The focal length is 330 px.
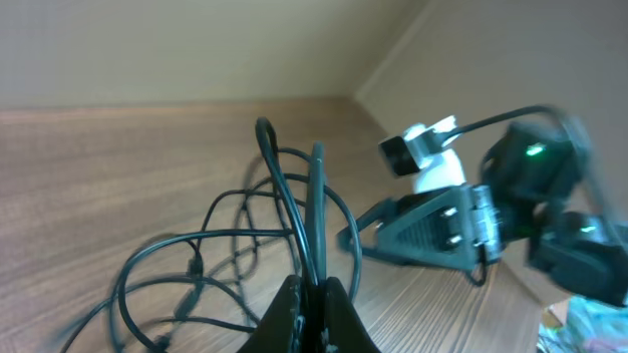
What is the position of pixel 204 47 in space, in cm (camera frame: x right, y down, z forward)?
(-18.5, -21.7, 54.7)

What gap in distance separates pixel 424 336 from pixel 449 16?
0.759m

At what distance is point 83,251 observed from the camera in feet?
1.180

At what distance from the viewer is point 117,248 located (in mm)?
381

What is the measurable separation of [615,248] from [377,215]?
195 millimetres

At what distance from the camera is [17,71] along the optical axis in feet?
1.304

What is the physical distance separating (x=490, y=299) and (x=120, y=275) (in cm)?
73.3

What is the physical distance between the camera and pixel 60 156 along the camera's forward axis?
414mm

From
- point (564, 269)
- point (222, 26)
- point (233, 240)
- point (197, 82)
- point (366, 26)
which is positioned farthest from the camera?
point (366, 26)

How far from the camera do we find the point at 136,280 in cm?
37.0

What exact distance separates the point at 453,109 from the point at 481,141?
11.2 centimetres

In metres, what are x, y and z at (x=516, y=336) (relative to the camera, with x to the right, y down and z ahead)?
(0.433, 0.343, 0.688)

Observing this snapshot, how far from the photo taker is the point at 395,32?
885mm

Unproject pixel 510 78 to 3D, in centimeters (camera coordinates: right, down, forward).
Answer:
(47.8, -23.8, 78.5)

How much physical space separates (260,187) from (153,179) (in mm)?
172

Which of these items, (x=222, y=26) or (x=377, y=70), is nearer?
(x=222, y=26)

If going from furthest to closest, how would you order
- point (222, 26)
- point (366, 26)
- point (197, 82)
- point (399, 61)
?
point (399, 61) > point (366, 26) > point (197, 82) > point (222, 26)

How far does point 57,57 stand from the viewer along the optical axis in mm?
415

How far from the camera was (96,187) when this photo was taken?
0.414 m

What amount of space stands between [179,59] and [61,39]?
161mm

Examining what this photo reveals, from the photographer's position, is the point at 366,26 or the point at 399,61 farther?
the point at 399,61

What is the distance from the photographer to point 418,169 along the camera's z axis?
0.989 feet

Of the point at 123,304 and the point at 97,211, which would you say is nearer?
the point at 123,304
